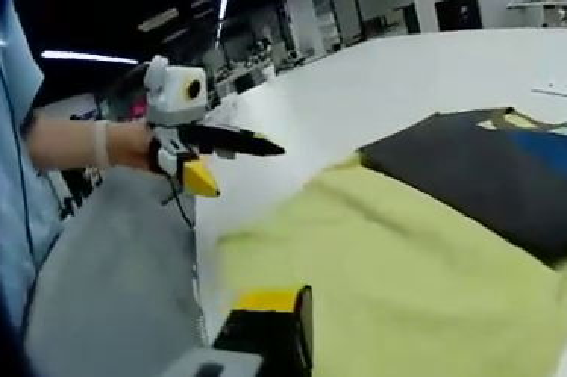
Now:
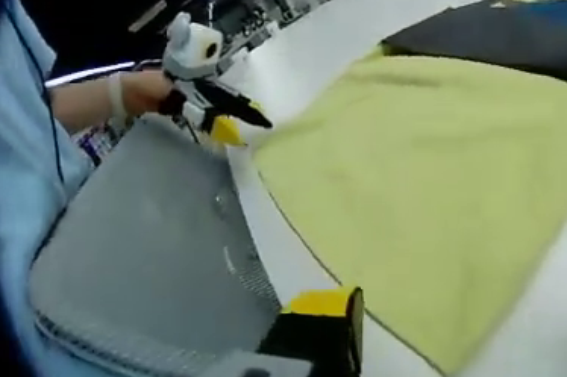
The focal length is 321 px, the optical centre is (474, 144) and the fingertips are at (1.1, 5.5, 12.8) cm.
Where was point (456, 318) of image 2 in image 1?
out of view
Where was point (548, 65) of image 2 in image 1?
[529, 239]
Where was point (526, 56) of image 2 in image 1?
[509, 220]
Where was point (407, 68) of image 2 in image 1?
[381, 195]
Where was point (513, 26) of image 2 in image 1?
[499, 166]
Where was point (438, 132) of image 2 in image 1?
[400, 303]
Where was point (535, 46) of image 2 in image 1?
[520, 208]
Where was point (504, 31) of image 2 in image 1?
[489, 171]
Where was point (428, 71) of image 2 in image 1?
[402, 208]
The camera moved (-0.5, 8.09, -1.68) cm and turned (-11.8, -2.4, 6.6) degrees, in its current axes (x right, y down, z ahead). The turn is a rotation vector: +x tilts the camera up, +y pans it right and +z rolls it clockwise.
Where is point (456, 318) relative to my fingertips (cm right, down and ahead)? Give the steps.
In image 1: out of view, so can't triangulate
Depth ≈ 12.7 cm
Right of the camera ≈ -0.8 cm
Down from the camera ≈ 7.7 cm
From the fingertips = (right, down, depth) - fingertips = (-0.8, 7.7, 12.7) - (1.1, 5.5, 12.8) = (-1.9, 2.2, -0.1) cm
Between the fingers? no
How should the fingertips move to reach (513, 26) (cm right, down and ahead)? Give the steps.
In image 1: (499, 166)
Lens distortion: too large to triangulate
Depth ≈ 32.3 cm
Right of the camera ≈ 4.1 cm
Down from the camera ≈ -12.6 cm
From the fingertips = (right, down, depth) - fingertips = (4.1, -12.6, 32.3) - (1.1, 5.5, 12.8) = (3.0, -18.1, 19.5) cm
Between the fingers? no
